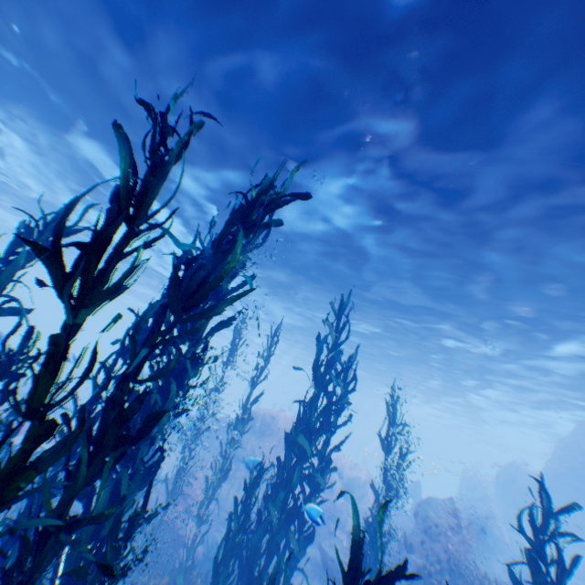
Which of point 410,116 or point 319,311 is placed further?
point 319,311

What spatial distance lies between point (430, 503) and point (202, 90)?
1783cm

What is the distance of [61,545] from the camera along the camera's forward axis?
8.14ft

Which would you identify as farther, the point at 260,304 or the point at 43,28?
the point at 260,304

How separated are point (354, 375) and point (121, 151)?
7061mm

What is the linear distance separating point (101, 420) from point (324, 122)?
8.01 m

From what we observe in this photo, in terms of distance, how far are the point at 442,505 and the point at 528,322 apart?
8902 mm

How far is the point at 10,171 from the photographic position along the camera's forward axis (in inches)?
691

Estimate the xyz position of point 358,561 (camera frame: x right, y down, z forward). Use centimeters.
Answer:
(59, 238, 258)

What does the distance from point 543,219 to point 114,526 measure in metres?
11.1

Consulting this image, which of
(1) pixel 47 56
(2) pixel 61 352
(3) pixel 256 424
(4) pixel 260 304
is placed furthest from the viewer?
(4) pixel 260 304

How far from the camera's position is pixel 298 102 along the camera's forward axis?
7.49 m

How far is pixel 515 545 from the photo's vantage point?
824 inches

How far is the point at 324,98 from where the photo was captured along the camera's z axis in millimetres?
7160

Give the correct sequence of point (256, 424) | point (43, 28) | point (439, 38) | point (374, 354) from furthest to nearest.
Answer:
point (374, 354) → point (256, 424) → point (43, 28) → point (439, 38)

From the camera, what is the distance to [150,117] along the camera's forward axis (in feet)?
8.23

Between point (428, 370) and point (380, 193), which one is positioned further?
point (428, 370)

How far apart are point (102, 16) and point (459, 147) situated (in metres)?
9.33

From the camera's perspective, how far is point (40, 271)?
172 feet

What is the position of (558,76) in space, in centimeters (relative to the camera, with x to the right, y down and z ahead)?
(484, -394, 534)

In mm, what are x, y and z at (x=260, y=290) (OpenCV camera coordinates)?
(-2376, -167, 21422)

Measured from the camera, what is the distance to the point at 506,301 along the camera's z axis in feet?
39.9

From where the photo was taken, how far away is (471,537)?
39.3 feet
